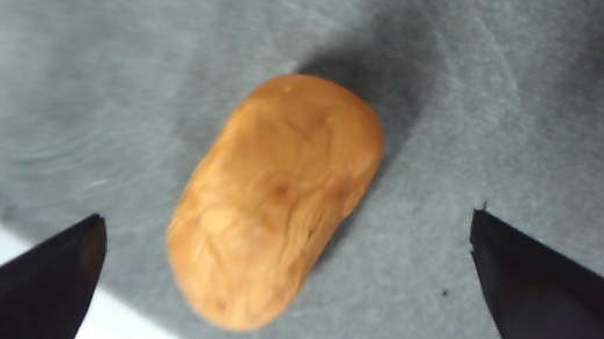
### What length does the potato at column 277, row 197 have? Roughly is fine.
87 mm

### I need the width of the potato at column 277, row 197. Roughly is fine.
47 mm

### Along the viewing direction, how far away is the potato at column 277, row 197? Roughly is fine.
152 mm

